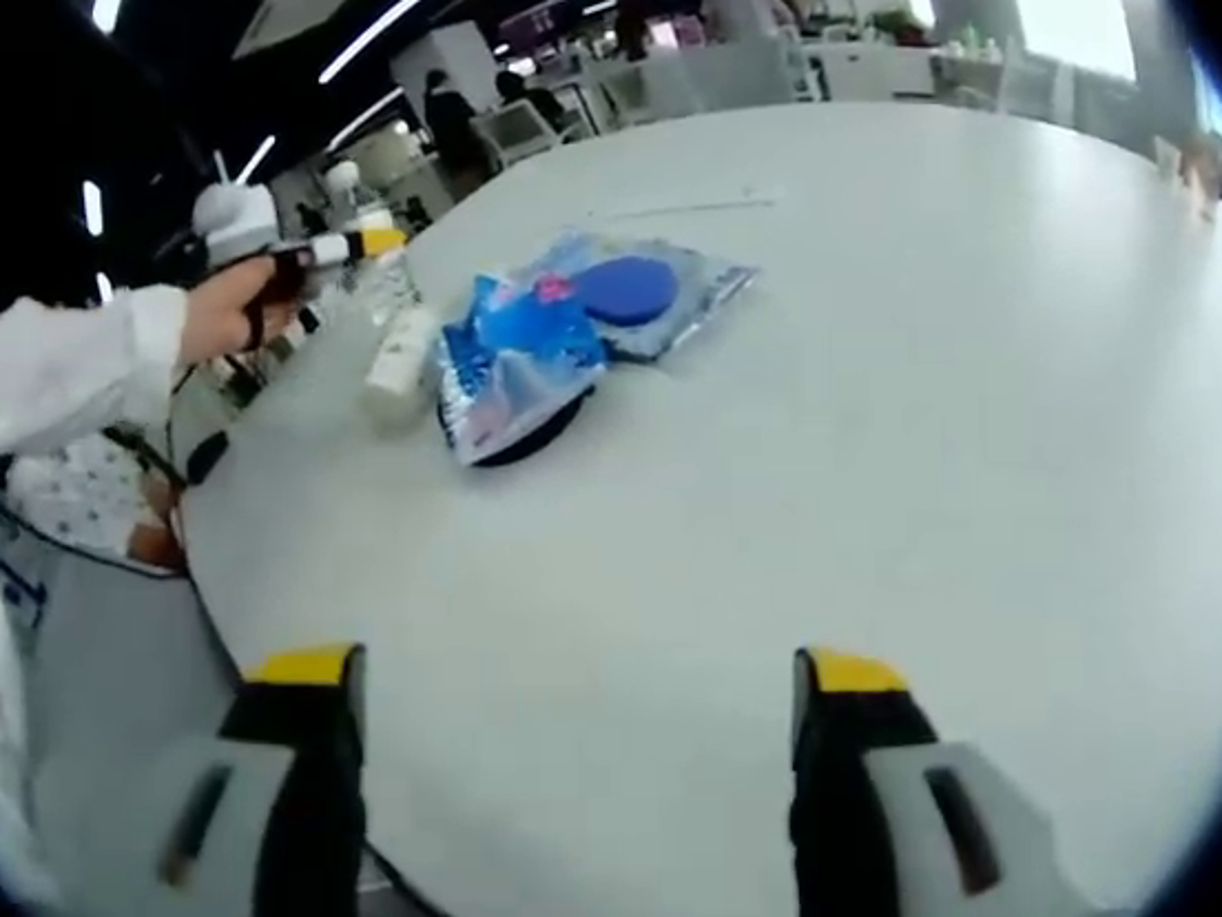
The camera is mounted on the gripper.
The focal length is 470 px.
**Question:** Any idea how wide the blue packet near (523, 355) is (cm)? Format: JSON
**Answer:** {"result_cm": 10.8}

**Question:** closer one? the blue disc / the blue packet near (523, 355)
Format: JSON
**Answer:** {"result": "blue packet"}

